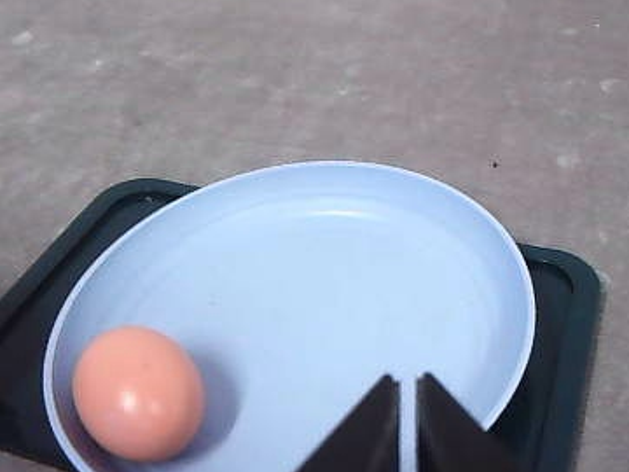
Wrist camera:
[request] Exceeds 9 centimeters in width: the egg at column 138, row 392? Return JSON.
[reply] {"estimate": false}
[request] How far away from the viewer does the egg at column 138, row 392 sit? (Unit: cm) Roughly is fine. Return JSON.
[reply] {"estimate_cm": 29}
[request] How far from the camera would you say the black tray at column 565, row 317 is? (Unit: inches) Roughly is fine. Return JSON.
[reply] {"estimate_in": 14}
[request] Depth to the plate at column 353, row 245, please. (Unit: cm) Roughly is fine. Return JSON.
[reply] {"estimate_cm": 38}
